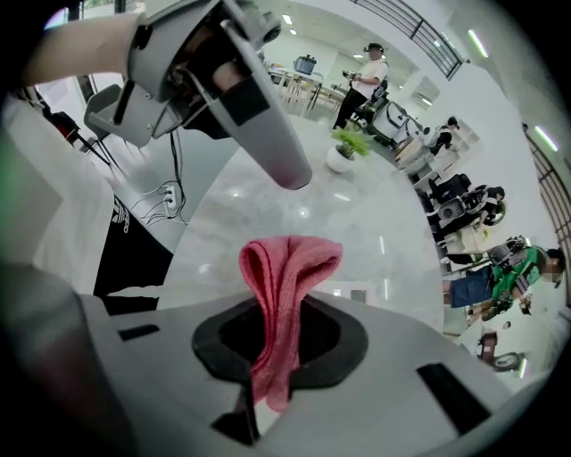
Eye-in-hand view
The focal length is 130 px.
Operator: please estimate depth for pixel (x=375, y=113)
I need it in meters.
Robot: 2.327 m.
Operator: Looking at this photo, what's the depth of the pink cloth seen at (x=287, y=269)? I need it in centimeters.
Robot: 8.5 cm.
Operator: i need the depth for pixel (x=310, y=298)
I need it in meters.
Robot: 0.082 m.
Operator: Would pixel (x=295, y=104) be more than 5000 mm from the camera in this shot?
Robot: No.
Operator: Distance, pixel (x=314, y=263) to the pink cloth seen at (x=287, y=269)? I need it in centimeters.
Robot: 1.9 cm.
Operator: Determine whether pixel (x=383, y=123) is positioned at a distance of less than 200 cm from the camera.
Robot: No.
